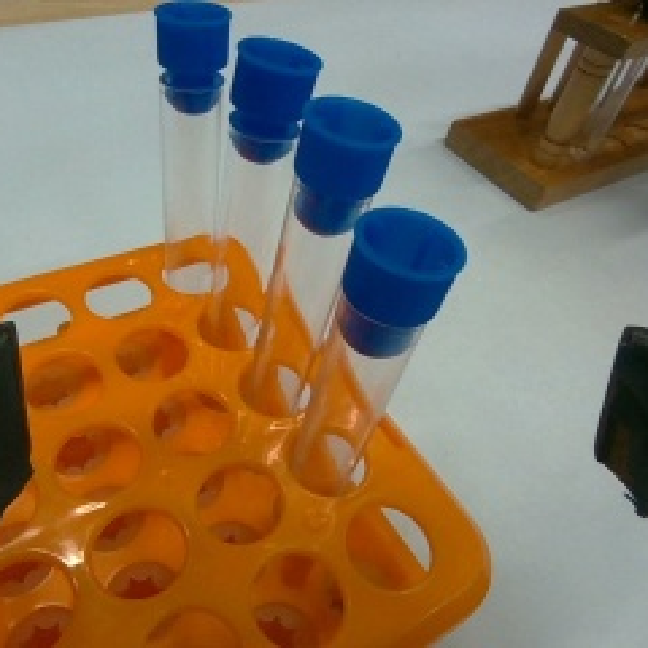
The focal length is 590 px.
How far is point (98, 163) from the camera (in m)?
0.283
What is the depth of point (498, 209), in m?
0.294
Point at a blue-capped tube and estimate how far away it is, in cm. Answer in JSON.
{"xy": [279, 66], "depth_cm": 10.6}
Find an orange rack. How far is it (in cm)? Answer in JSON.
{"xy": [166, 546], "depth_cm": 11.8}
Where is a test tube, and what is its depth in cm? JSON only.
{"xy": [409, 252], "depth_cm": 8.5}
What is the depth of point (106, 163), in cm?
28.4
